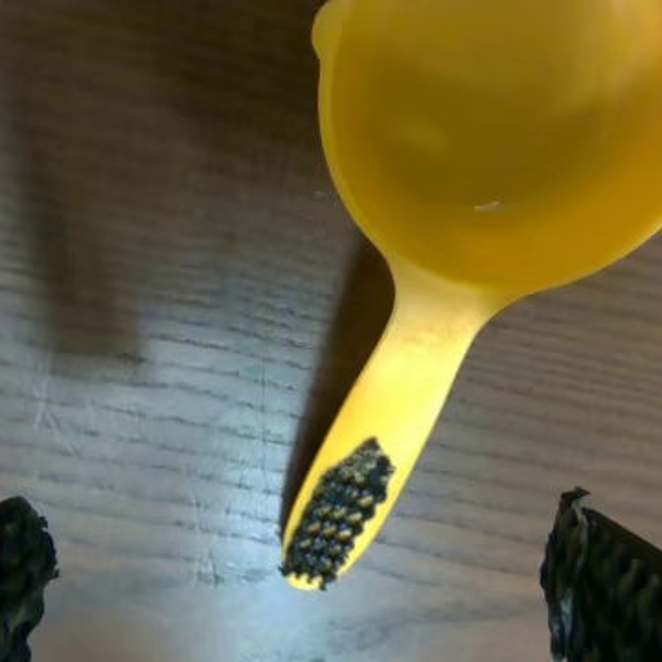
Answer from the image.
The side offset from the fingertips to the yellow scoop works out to 5 centimetres right.
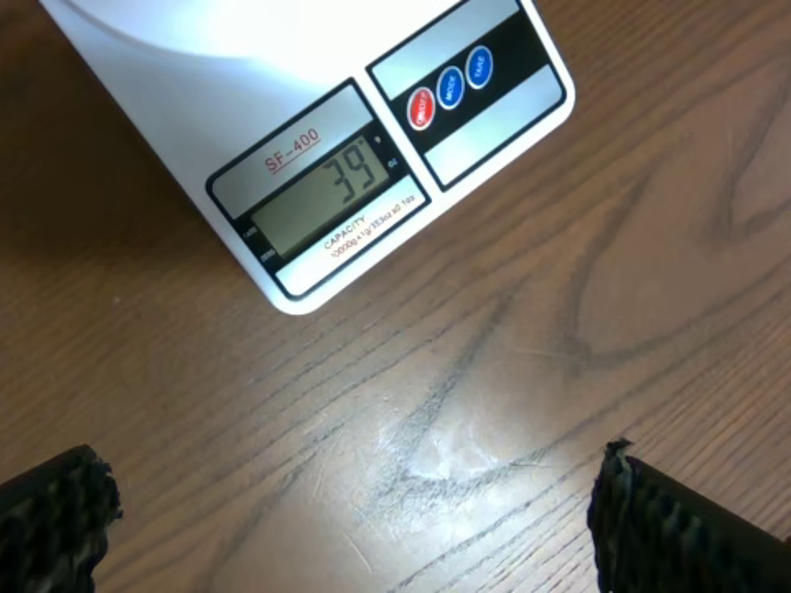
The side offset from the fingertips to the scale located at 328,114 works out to 1 centimetre left.
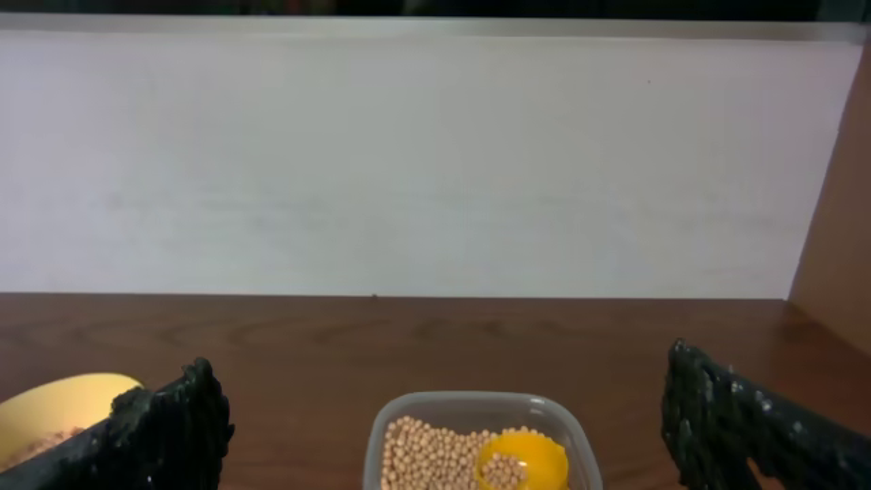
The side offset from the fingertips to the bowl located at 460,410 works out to 2 centimetres right.
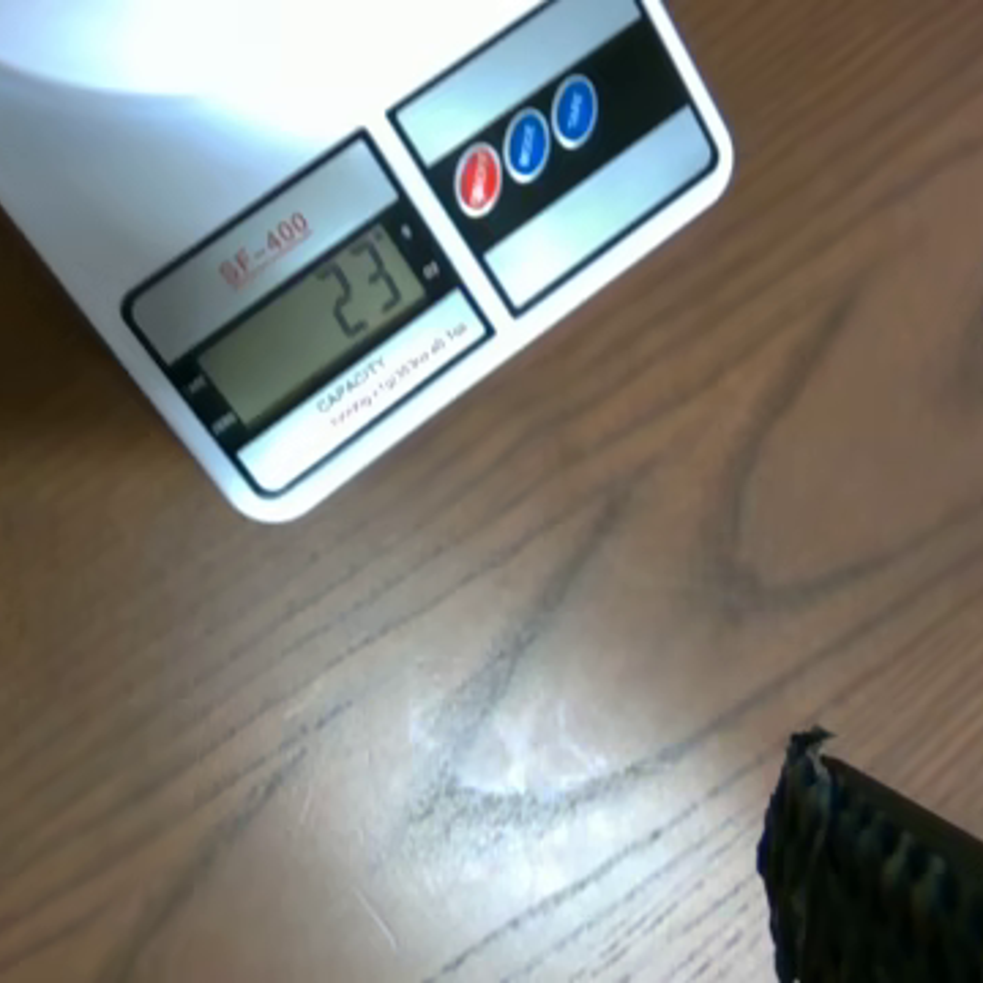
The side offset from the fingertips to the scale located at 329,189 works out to 1 centimetre left.
